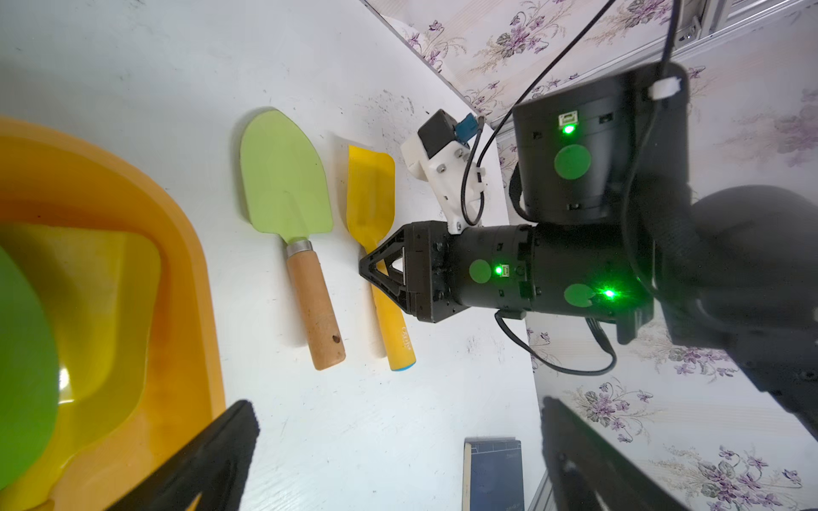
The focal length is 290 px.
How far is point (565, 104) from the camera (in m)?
0.129
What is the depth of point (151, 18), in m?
0.181
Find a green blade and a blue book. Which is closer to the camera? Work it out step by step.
Green blade: at (282, 169), depth ≈ 22.7 cm
Blue book: at (492, 458), depth ≈ 40.4 cm
Compare the depths: 22.7 < 40.4
Answer: green blade
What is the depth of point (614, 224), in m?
0.140
